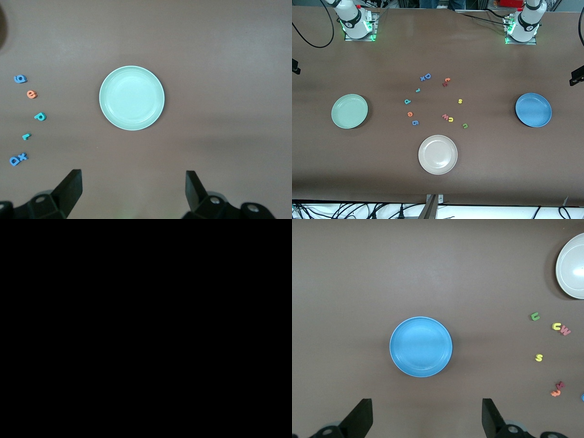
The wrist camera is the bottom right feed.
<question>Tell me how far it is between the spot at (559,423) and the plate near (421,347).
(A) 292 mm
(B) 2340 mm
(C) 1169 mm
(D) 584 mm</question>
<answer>(D)</answer>
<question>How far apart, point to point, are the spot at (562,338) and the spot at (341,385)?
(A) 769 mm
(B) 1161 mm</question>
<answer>(A)</answer>
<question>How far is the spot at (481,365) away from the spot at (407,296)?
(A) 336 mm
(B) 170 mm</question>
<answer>(A)</answer>
